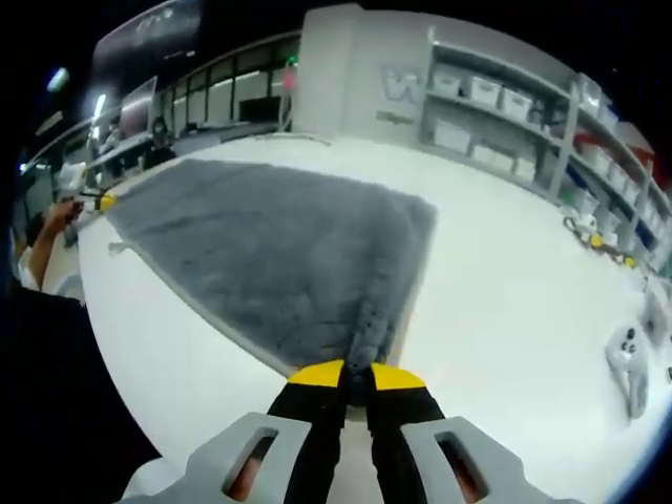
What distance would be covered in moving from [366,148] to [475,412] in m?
0.84

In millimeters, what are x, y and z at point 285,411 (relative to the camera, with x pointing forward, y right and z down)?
(61, -22, 51)

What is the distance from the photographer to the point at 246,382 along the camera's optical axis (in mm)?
103

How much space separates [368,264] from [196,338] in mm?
150

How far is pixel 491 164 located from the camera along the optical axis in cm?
180.7

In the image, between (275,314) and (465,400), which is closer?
(465,400)

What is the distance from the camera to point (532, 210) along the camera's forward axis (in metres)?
0.49

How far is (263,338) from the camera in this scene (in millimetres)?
125

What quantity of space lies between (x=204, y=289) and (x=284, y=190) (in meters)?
0.21

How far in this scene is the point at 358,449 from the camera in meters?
0.08

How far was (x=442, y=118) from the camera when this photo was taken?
202.2cm

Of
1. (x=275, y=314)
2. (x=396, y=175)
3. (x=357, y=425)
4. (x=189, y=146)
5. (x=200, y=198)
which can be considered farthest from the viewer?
(x=189, y=146)

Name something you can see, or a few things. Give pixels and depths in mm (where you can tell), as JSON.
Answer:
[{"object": "white controller", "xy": [627, 362]}, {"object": "towel", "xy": [273, 252], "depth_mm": 195}]

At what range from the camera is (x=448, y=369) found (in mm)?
123

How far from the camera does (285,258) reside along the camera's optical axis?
19.0 centimetres

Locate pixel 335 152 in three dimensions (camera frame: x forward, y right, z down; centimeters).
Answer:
(62.3, -4.1, -33.0)

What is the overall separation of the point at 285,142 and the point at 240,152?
0.23m

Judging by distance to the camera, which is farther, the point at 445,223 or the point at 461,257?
the point at 445,223
